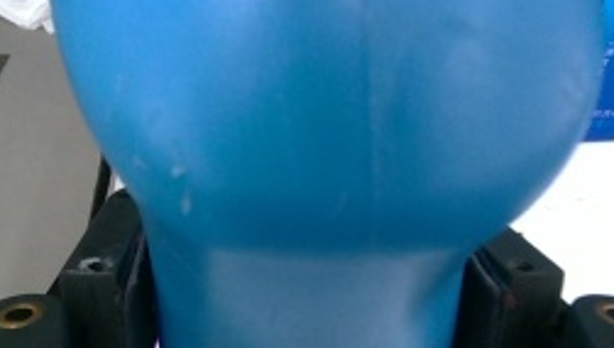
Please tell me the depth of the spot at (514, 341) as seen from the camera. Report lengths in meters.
Depth: 0.078 m.

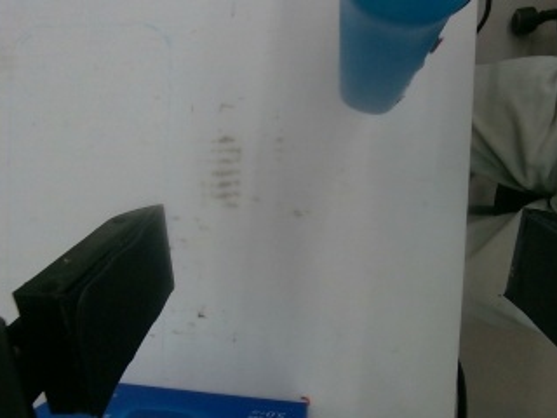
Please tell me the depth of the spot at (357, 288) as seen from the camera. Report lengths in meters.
Depth: 0.363 m.

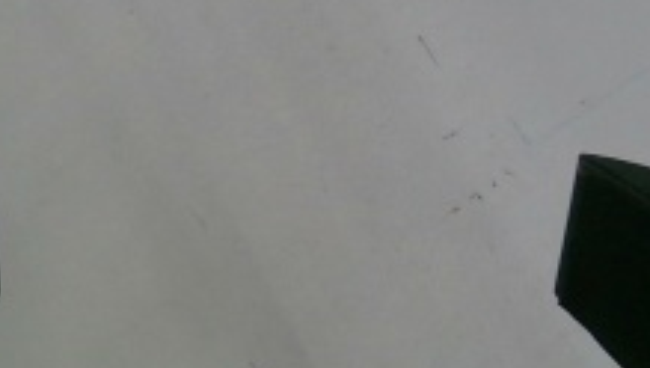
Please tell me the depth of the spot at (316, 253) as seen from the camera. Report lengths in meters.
Depth: 0.265 m.

